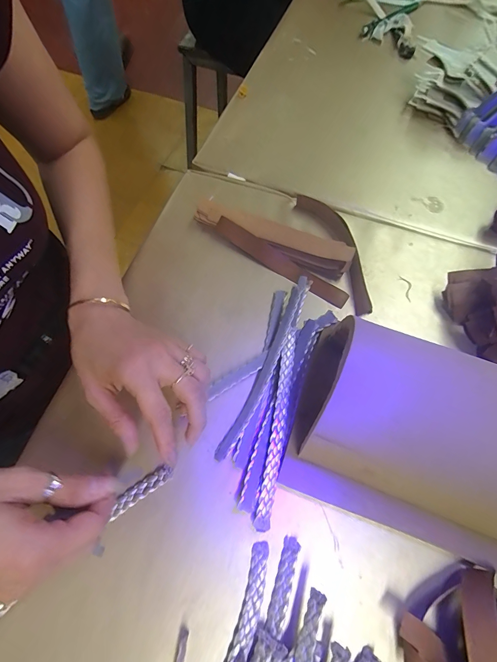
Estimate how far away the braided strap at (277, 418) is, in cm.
29.1
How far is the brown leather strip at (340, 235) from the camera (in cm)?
35.6
